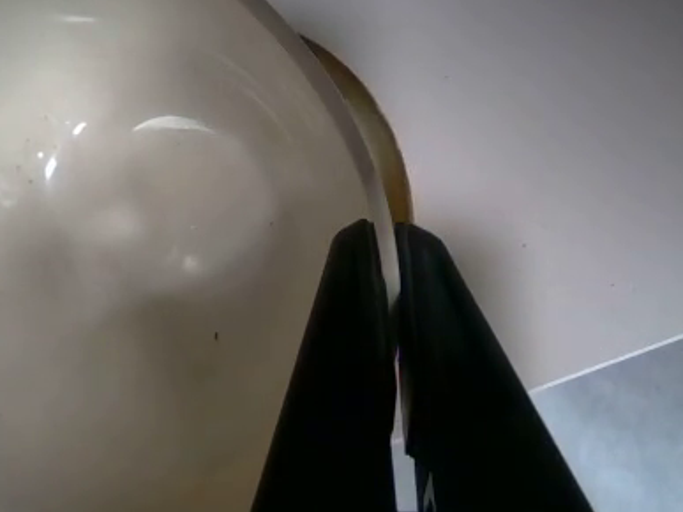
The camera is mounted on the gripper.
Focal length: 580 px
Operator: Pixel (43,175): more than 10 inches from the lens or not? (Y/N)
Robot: N
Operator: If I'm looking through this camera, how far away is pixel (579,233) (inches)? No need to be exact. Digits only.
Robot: 7
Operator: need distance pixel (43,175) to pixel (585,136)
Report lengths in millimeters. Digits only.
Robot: 157
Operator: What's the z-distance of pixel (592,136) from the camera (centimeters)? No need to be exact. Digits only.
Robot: 17
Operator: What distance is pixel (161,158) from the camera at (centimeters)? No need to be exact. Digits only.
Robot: 16
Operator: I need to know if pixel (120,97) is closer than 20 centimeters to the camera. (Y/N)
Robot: Y
